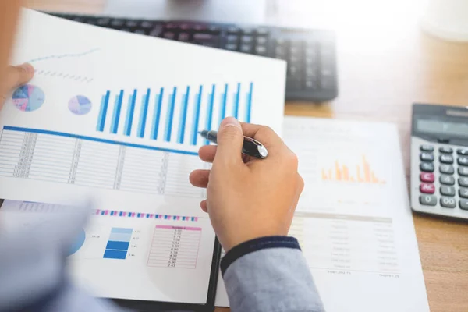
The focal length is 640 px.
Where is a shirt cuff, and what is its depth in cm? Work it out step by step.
Pixel: (257, 247)
Opposite edges: (221, 260), (294, 238)
Span in the image = √((294 - 221)² + (260 - 238)²) = 76 px
Actual span ≈ 7.5 cm
Depth = focal length × actual span / span in the image = 640 × 7.5 / 76 = 63.2 cm
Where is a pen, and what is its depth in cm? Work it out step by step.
Pixel: (246, 147)
Opposite edges: (199, 132), (267, 153)
Span in the image = √((267 - 199)² + (153 - 132)²) = 71 px
Actual span ≈ 7.7 cm
Depth = focal length × actual span / span in the image = 640 × 7.7 / 71 = 69.4 cm
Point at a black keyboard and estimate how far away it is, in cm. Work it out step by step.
Pixel: (254, 41)
Opposite edges: (51, 13), (336, 69)
Span in the image = √((336 - 51)² + (69 - 13)²) = 290 px
Actual span ≈ 40.9 cm
Depth = focal length × actual span / span in the image = 640 × 40.9 / 290 = 90.3 cm
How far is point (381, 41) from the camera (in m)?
0.962
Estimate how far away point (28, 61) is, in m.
0.810
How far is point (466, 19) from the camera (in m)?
0.920
